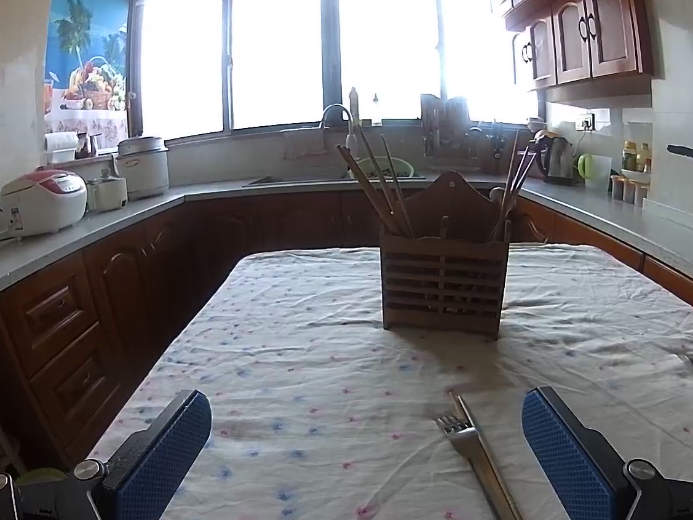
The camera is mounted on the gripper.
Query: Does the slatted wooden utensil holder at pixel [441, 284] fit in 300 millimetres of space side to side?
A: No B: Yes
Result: B
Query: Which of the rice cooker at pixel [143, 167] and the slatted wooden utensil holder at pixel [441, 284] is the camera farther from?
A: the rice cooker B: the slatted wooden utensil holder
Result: A
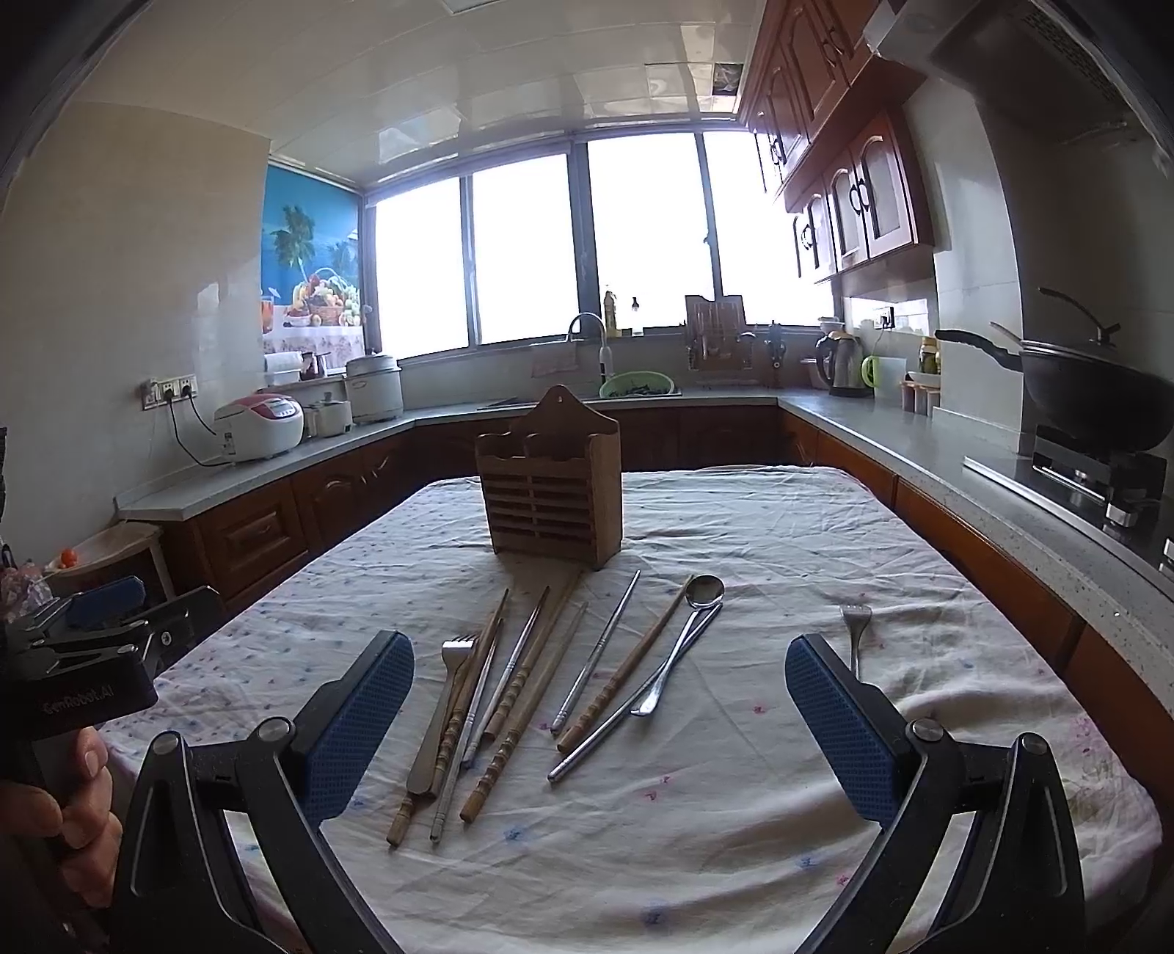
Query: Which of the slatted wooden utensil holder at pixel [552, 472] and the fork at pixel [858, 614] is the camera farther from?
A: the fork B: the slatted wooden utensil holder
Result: B
